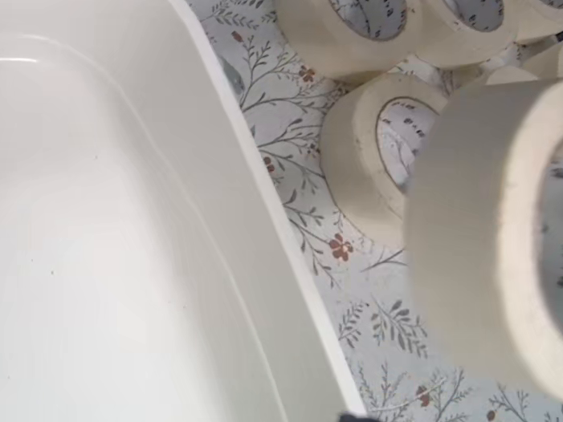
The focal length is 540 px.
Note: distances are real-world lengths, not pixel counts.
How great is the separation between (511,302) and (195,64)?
0.159m

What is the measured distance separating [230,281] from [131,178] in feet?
0.271

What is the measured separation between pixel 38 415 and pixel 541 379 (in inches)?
8.46

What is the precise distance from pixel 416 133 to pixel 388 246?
7.9 cm

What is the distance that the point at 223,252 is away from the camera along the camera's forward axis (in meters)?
0.304

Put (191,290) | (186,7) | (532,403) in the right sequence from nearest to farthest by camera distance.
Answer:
(186,7)
(191,290)
(532,403)

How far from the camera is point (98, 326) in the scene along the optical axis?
11.67 inches

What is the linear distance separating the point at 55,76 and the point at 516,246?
0.789 ft

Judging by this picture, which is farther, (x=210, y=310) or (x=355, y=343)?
(x=355, y=343)

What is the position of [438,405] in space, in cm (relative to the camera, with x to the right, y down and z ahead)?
(9.4, 11.9, 43.7)

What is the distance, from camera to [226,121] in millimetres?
276

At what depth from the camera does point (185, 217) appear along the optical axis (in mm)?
317

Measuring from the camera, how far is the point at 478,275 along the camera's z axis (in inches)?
9.31

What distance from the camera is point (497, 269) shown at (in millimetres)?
232

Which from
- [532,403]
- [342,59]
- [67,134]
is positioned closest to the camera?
[67,134]

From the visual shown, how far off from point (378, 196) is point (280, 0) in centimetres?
15.8

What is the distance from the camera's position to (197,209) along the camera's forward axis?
309 mm

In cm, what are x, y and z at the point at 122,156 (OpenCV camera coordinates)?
(-9.6, -3.1, 32.4)

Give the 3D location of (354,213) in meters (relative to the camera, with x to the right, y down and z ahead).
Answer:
(0.045, 0.000, 0.427)

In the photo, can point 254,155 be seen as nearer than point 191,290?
Yes

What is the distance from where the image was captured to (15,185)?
11.06 inches

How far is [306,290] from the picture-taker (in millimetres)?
278

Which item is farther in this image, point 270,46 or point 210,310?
point 270,46
